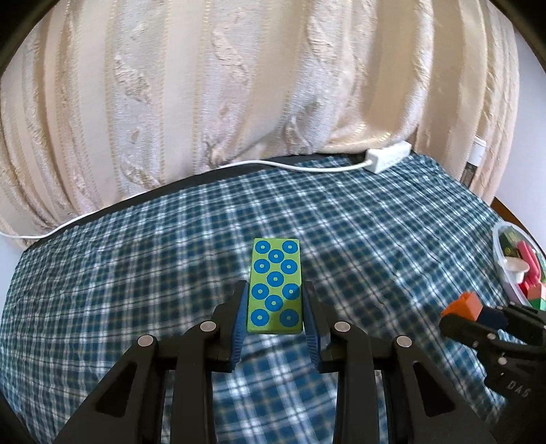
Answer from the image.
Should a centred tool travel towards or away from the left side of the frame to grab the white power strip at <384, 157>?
away from

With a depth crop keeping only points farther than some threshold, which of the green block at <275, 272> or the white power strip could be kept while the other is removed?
the white power strip

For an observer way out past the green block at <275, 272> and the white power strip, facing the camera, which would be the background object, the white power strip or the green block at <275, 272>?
the green block

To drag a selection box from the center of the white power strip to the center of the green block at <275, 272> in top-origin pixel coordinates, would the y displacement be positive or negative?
positive

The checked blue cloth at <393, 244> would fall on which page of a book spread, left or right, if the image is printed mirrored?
left

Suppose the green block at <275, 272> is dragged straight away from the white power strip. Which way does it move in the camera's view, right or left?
left

